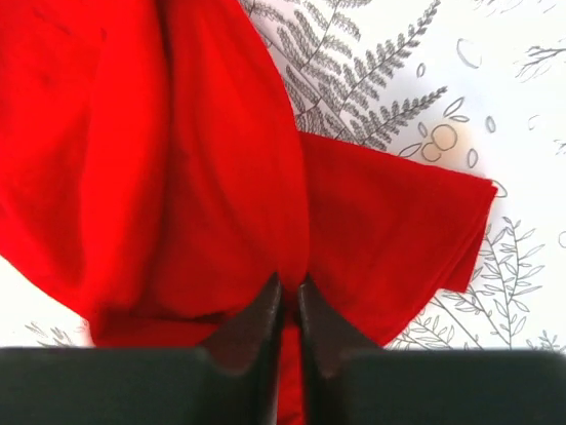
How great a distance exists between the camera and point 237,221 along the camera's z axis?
15.5 cm

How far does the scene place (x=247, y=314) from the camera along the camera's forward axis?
0.328 ft

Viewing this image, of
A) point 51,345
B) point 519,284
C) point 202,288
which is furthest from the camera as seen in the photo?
point 51,345

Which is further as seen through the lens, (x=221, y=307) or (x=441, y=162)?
(x=221, y=307)

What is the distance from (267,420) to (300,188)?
0.08 metres

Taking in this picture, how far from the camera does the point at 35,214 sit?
16.0cm

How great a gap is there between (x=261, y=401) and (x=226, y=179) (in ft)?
0.33

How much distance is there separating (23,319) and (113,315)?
0.08m

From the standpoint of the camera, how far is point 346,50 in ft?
0.44

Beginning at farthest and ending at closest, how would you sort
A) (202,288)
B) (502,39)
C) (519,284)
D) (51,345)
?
1. (51,345)
2. (202,288)
3. (519,284)
4. (502,39)

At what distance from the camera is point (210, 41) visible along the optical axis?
0.463ft

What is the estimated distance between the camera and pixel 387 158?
138mm

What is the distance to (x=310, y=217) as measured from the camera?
0.15 meters

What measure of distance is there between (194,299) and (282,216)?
2.12 inches

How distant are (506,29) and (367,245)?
0.08 metres

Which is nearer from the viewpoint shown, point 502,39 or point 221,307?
point 502,39

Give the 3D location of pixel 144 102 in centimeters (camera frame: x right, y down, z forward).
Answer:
(-4.8, -3.8, 14.3)

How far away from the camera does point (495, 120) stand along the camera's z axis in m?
0.13

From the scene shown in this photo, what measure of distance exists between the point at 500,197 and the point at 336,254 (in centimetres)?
6.1

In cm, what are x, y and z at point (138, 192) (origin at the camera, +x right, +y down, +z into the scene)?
(-5.3, -0.7, 15.0)

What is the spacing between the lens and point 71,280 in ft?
0.55

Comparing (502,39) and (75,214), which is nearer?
(502,39)

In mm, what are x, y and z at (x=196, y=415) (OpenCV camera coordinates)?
(-8, 19, 37)
